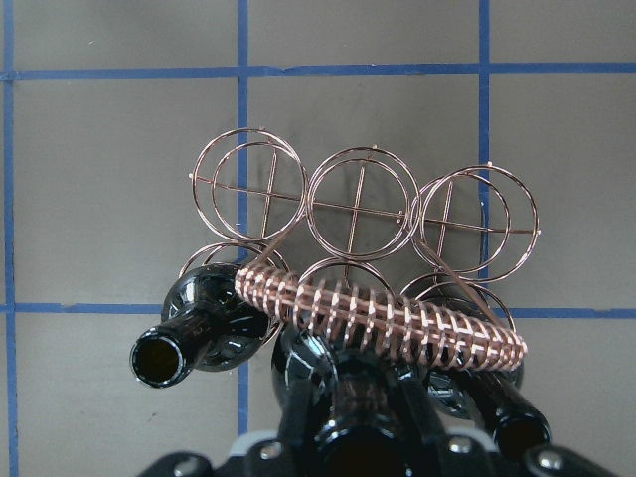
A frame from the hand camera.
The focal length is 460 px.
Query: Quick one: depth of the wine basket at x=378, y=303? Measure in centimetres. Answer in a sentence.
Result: The wine basket at x=378, y=303 sits about 14.3cm away.
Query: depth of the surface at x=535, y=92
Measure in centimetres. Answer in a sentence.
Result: The camera is 44.4cm from the surface at x=535, y=92.
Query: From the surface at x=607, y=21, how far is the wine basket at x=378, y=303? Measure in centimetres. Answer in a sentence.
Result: They're about 45.3cm apart.
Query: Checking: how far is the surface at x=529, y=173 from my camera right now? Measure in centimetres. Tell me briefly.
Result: Somewhere near 44.7cm.
